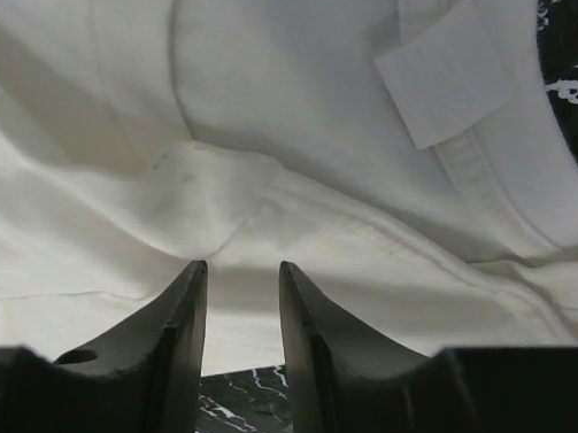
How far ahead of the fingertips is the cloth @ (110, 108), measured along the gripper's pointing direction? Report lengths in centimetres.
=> 3.5
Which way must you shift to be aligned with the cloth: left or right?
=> left
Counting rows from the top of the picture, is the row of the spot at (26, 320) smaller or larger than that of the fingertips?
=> larger
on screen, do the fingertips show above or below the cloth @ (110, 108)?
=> below
